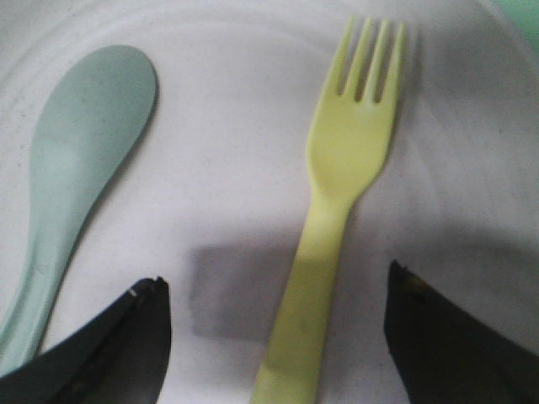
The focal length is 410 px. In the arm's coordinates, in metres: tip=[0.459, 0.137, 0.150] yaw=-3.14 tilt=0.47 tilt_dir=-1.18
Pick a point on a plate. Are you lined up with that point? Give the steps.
Plate: pixel (203, 212)
Going straight down, the gripper lands at: (288, 294)
Offset right in the image ≈ -0.031 m
Offset up in the image ≈ 0.027 m
Image right, in the arm's axes = (cos(yaw), sin(yaw)) = (cos(-3.14), sin(-3.14)) = (-1.000, -0.002)
Image up, in the arm's axes = (-sin(yaw), cos(yaw)) = (0.002, -1.000)
Move = offset right × image right + offset up × image up = -0.031 × (-1.000, -0.002) + 0.027 × (0.002, -1.000) = (0.031, -0.027) m
Goal = tip + move = (0.459, 0.137) + (0.031, -0.027) = (0.490, 0.110) m
Distance to move = √(0.031² + (-0.027)²) = 0.041 m
Lined up (within 0.02 m)? 0.041 ≥ 0.02, so no
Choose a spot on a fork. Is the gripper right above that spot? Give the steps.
Fork: pixel (354, 115)
Going straight down, the gripper lands at: (288, 294)
Offset right in the image ≈ 0.023 m
Offset up in the image ≈ 0.058 m
Image right, in the arm's axes = (cos(yaw), sin(yaw)) = (cos(-3.14), sin(-3.14)) = (-1.000, -0.002)
Image up, in the arm's axes = (-sin(yaw), cos(yaw)) = (0.002, -1.000)
Move = offset right × image right + offset up × image up = 0.023 × (-1.000, -0.002) + 0.058 × (0.002, -1.000) = (-0.023, -0.058) m
Goal = tip + move = (0.459, 0.137) + (-0.023, -0.058) = (0.436, 0.079) m
Distance to move = √((-0.023)² + (-0.058)²) = 0.062 m
Lined up (within 0.02 m)? 0.062 ≥ 0.02, so no
